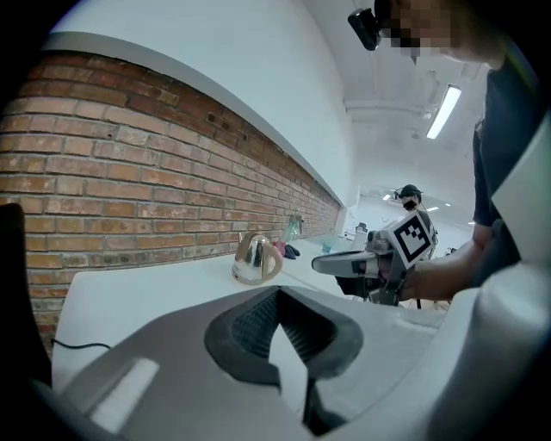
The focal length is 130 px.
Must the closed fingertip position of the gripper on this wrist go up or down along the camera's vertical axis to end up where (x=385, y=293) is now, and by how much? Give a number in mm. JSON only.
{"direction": "down", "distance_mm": 62}

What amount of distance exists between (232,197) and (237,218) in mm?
120

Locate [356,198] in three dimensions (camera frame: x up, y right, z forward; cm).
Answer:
(61.4, 209.7, 318.7)

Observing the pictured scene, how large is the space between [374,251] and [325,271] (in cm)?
8.6

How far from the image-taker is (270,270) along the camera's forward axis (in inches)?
19.49

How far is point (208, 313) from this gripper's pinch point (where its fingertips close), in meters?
0.07

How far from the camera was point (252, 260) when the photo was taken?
481mm

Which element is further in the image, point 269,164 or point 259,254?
point 269,164

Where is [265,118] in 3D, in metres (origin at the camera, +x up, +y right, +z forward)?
(0.470, -0.063, 0.500)

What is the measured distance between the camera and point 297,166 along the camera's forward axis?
1075 millimetres

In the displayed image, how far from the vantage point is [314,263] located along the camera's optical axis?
0.710 feet

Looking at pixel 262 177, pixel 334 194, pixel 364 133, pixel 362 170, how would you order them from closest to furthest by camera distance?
pixel 262 177 < pixel 334 194 < pixel 364 133 < pixel 362 170

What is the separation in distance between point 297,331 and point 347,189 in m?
3.12

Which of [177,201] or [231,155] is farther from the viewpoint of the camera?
[231,155]

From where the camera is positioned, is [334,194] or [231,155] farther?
[334,194]

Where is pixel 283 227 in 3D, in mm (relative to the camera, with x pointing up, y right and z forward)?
(-58, 37, 1118)

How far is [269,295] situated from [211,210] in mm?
566

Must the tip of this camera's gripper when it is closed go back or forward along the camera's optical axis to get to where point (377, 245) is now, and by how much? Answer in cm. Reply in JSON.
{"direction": "forward", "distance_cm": 7.8}

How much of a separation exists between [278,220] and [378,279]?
885 millimetres

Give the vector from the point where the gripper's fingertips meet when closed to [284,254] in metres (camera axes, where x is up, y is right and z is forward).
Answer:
(-0.157, 0.024, 0.690)

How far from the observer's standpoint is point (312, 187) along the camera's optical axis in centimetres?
144.3

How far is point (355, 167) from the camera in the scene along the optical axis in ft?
10.37

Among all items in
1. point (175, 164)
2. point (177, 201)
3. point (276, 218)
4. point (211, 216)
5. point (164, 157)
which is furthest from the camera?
point (276, 218)

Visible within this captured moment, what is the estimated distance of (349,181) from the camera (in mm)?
2889

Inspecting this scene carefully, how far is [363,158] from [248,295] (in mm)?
4168

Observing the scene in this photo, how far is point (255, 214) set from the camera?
800mm

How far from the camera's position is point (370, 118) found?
6.206 feet
